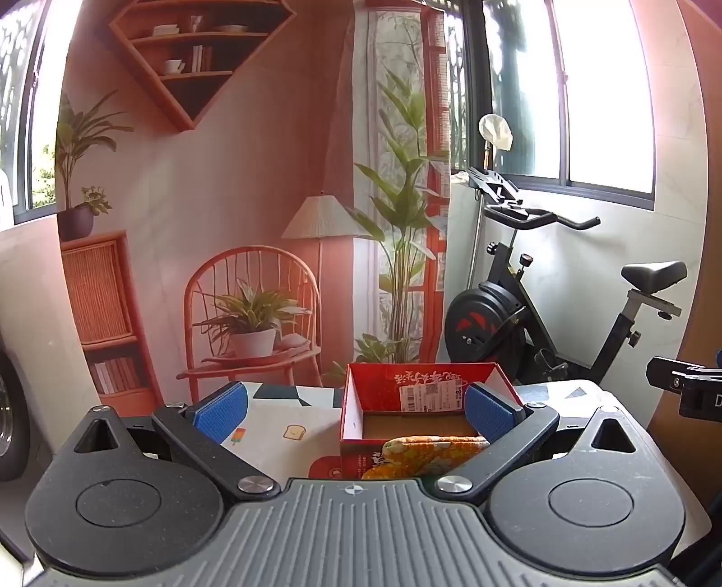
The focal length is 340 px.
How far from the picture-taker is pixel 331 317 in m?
1.097

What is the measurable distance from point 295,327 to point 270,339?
0.090 metres

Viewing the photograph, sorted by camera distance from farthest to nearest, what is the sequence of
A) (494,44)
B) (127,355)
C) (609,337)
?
(494,44) → (609,337) → (127,355)

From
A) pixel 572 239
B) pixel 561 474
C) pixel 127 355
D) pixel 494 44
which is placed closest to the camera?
pixel 561 474

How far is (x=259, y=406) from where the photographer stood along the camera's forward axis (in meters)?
0.738

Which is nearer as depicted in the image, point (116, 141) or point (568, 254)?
point (116, 141)

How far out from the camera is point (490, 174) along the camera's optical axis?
4.380 ft

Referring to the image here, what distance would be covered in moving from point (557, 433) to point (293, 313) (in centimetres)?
98.4

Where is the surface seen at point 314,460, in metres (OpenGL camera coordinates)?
(-0.079, -0.292, -0.579)

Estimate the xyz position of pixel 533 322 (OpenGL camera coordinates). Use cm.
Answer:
(70.9, -7.1, -121.9)

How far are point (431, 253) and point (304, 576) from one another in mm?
1219

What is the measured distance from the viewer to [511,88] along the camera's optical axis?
1501mm

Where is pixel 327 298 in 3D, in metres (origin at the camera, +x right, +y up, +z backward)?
(-0.091, 0.020, -1.071)

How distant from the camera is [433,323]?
4.280 feet

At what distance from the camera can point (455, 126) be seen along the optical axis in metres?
1.783

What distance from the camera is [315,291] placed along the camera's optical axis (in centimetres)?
104.3

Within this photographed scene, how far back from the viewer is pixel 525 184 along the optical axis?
152.4 centimetres

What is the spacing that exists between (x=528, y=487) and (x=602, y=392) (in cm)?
93.1

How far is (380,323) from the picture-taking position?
1187mm

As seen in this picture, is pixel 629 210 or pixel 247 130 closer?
pixel 247 130

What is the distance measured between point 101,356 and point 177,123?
27.08 inches

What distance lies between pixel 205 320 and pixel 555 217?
109.3 cm
